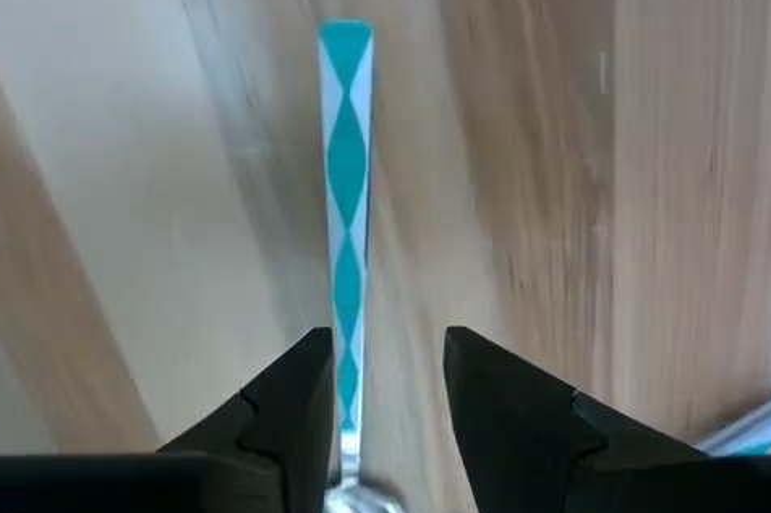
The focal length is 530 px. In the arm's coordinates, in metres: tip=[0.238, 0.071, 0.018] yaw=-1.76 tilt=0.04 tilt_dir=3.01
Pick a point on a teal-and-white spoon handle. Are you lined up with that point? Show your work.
Teal-and-white spoon handle: at (345, 175)
Where the gripper would land: (381, 294)
Gap right in the picture ≈ -0.009 m
Gap up in the picture ≈ 0.034 m
Picture right, in the arm's axes = (cos(yaw), sin(yaw)) = (cos(-1.76), sin(-1.76)) = (-0.188, -0.982)
Picture up, in the arm's axes = (-sin(yaw), cos(yaw)) = (0.982, -0.188)
Move = gap right × picture right + gap up × picture up = -0.009 × (-0.188, -0.982) + 0.034 × (0.982, -0.188) = (0.035, 0.002) m
Target = tip + move = (0.238, 0.071) + (0.035, 0.002) = (0.273, 0.073) m
Length of the move = √(0.035² + 0.002²) = 0.035 m
Lined up (within 0.02 m)? 0.035 ≥ 0.02, so no
